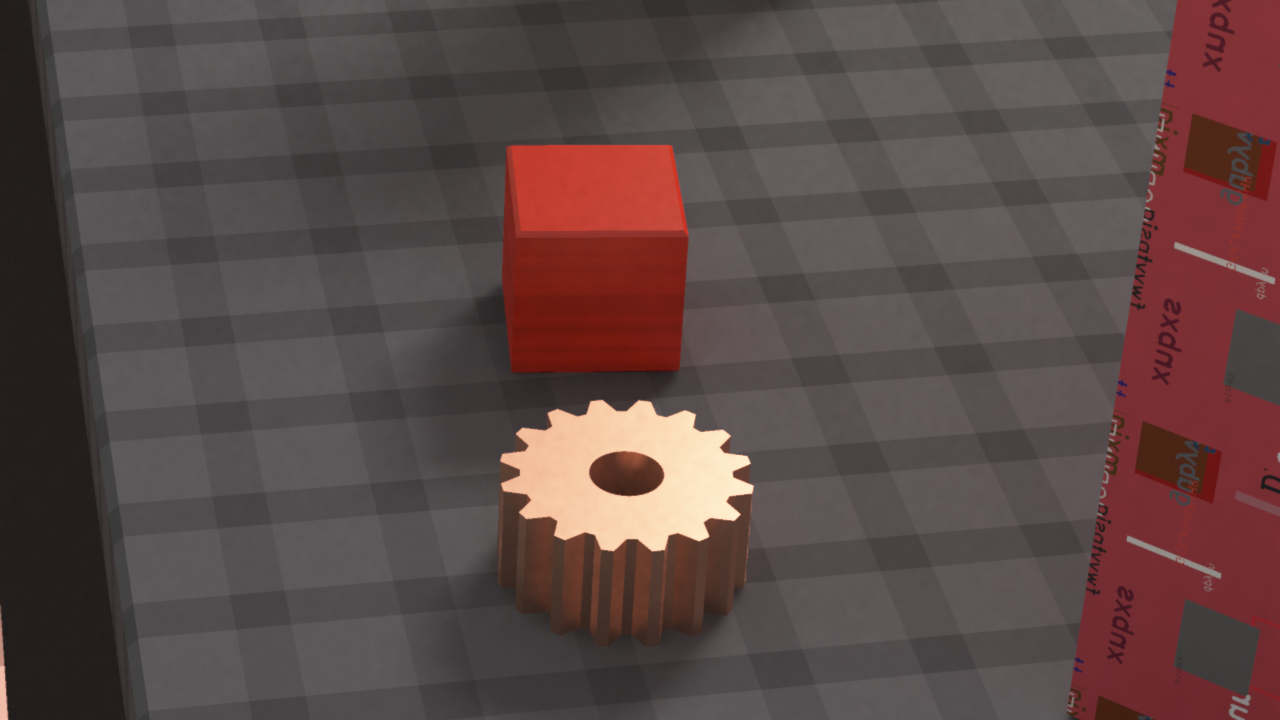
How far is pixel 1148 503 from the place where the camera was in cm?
57.9

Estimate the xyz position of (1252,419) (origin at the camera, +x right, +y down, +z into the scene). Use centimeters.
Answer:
(9.6, 0.9, 56.0)

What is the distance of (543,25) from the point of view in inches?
31.46

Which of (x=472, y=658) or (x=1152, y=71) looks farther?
(x=1152, y=71)

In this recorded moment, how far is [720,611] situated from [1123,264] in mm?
147

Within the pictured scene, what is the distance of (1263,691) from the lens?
58.4 cm

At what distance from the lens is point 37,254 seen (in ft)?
4.14

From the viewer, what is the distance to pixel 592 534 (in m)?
0.61

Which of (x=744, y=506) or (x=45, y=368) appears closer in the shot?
(x=744, y=506)

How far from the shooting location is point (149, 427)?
2.187 feet

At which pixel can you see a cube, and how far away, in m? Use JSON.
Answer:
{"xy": [593, 258], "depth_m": 0.672}

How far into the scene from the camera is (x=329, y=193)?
0.74 metres

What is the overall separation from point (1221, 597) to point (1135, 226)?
175mm

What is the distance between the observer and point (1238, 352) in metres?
0.56

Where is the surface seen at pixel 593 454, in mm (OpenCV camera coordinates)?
(-8, 17, 631)

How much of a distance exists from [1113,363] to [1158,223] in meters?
0.15

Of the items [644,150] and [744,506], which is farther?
[644,150]

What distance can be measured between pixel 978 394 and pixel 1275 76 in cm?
17.1
